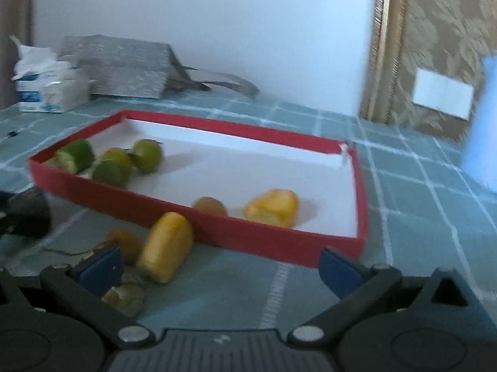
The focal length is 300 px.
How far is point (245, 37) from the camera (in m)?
0.776
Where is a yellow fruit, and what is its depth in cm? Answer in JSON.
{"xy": [170, 239], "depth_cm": 19.8}
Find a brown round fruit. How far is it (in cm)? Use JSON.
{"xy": [206, 201], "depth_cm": 23.7}
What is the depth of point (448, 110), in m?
0.583
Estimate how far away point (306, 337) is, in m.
0.056
